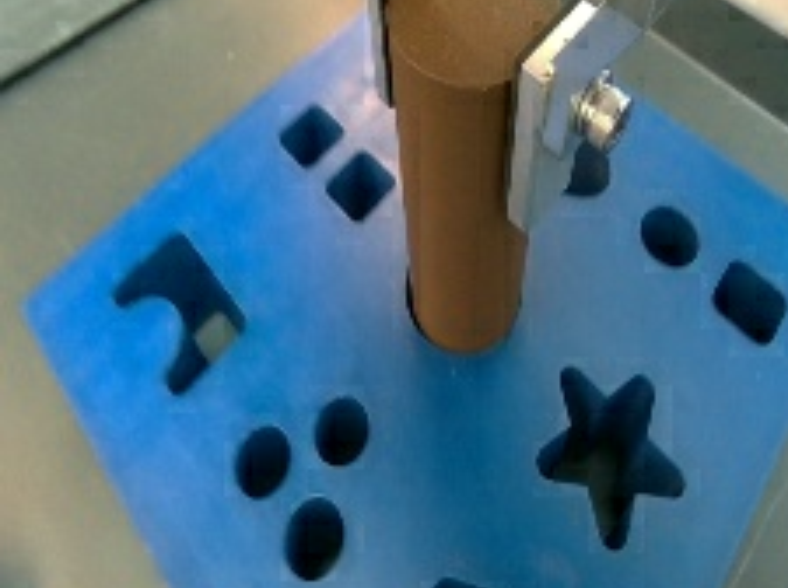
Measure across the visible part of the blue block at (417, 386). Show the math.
Real size: about 24.5 cm
Edge pixels: (92, 246), (745, 527)
Apparent size = sqrt((745 - 92)^2 + (527 - 246)^2) = 711 px
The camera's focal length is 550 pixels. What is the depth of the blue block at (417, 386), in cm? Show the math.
Depth = focal length * real size / apparent size = 550 * 24.5 / 711 = 19.0 cm
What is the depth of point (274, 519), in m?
0.169
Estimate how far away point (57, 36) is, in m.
0.340
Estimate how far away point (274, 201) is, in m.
0.225
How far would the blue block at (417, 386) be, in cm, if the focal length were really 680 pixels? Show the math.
Depth = focal length * real size / apparent size = 680 * 24.5 / 711 = 23.4 cm
